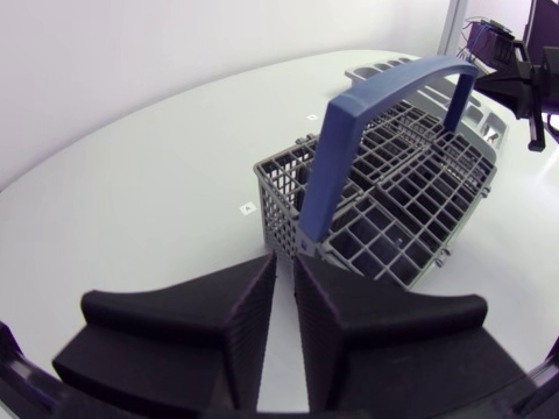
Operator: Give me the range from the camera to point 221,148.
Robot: 403 mm
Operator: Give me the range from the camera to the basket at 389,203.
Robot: 186 mm
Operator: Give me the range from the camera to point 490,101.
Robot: 596 mm
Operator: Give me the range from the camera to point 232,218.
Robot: 322 mm
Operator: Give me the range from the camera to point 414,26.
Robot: 880 mm
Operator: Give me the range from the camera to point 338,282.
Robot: 68 mm
